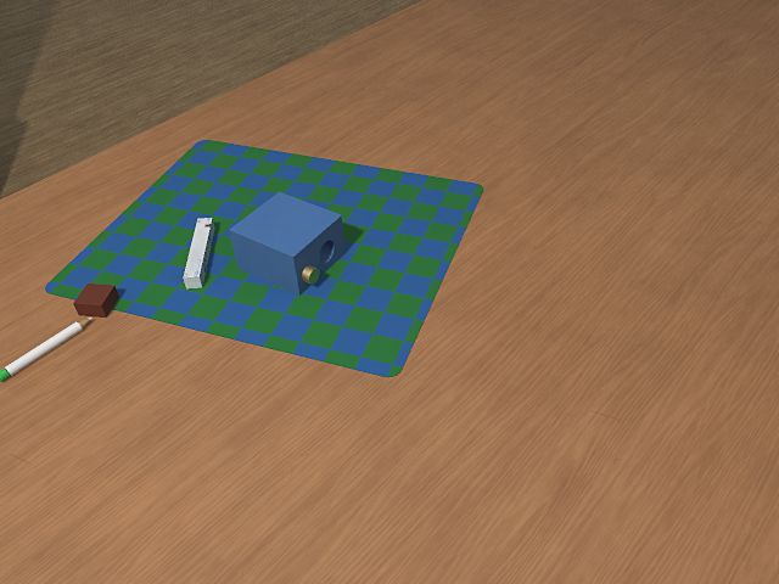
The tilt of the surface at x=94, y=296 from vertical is 90°.
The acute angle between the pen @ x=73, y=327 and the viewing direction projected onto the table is 41°.
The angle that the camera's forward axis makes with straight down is 48°.
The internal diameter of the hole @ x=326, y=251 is 2 centimeters.
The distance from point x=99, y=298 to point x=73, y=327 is 3 centimeters.
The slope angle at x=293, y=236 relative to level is 0°.
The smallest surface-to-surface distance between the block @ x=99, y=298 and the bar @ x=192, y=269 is 6 centimeters.
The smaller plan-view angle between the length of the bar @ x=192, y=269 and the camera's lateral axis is 87°.
